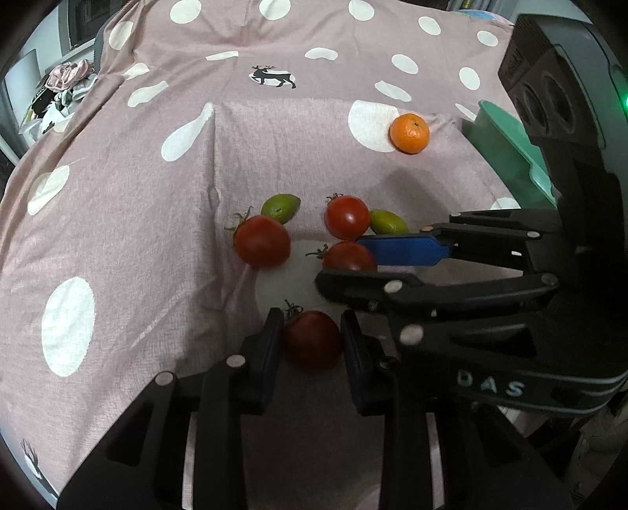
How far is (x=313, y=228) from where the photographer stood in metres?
0.161

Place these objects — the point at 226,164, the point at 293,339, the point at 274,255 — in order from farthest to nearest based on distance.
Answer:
the point at 226,164
the point at 274,255
the point at 293,339

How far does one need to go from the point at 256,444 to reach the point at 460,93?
2.338ft

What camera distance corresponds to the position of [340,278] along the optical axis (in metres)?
0.112

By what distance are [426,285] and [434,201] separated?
14.6cm

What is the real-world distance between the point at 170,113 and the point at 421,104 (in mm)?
378

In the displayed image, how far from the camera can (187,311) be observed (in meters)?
0.091

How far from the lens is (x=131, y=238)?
0.132 meters

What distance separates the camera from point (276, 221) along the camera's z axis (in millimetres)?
135

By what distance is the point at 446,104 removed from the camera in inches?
14.12

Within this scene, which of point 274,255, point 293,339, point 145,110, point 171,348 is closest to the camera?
point 171,348

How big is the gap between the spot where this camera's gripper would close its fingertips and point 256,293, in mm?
35

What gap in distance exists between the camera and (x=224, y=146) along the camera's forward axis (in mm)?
161

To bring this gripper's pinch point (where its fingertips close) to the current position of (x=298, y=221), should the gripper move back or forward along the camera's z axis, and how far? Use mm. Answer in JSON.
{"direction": "forward", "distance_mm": 31}

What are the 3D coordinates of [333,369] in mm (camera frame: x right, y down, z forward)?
(10, 59, 116)

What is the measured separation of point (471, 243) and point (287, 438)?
13.6 centimetres

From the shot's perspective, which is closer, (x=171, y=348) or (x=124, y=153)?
(x=171, y=348)

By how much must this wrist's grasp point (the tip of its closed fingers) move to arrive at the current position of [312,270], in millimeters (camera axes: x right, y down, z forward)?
(-1, -27, 15)

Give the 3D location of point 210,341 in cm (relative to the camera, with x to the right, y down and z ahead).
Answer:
(-4.4, 3.6, 9.0)

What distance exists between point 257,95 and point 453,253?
255 mm

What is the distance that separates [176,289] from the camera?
0.097m

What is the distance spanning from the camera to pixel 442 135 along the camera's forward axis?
0.232m

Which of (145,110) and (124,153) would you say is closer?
(124,153)

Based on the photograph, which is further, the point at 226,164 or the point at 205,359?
the point at 226,164

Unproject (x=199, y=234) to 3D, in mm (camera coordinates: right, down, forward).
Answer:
(-58, -11, 111)

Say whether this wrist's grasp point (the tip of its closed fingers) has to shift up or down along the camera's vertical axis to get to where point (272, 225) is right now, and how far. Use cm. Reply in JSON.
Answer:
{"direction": "up", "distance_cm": 5.2}

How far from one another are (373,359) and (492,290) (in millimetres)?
49
